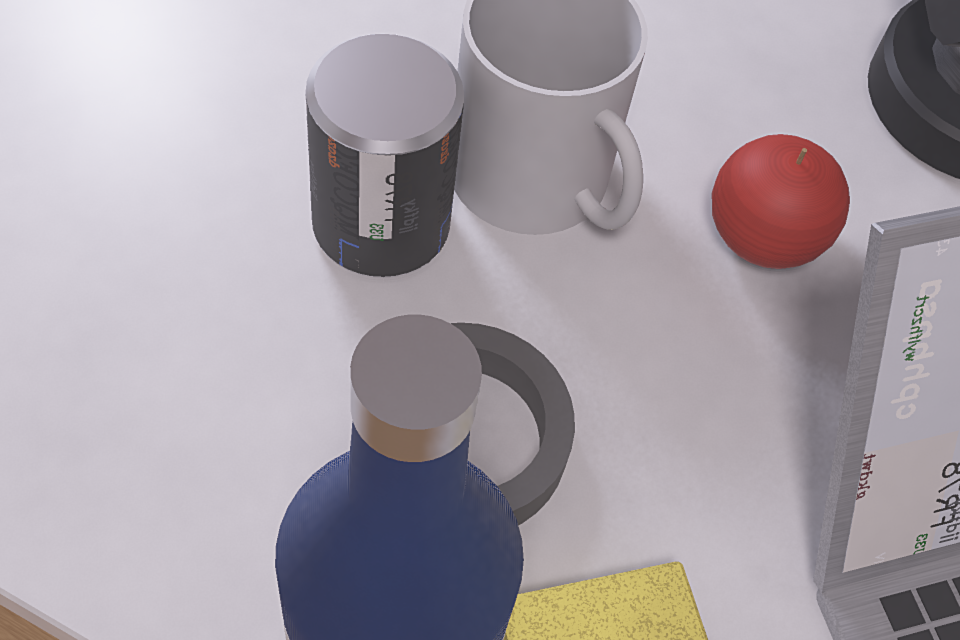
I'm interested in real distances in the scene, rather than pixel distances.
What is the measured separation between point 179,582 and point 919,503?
33.4 centimetres

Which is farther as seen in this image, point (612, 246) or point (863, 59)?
point (863, 59)

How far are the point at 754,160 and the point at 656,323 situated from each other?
3.85 inches

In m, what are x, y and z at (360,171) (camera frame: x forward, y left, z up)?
(0.576, 0.055, 0.069)

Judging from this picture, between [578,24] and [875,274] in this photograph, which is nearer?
[875,274]

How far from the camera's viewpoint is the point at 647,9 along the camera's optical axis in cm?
77.5

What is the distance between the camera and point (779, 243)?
0.636m

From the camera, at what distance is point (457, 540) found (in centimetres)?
33.9

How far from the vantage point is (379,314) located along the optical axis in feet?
2.109

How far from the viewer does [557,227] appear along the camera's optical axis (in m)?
0.676

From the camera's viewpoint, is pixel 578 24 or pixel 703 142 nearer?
pixel 578 24

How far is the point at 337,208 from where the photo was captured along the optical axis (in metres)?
0.609

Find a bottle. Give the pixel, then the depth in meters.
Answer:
[402,505], 0.312 meters

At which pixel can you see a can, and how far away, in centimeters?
[383, 152], 56.3 centimeters

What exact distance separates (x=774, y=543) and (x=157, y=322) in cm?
32.3

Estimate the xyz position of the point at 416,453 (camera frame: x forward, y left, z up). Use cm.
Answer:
(28.6, 1.5, -3.1)

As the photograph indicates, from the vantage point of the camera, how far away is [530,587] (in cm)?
57.3

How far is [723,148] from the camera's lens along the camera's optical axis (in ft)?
2.367

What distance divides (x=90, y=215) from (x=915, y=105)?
46.1 cm
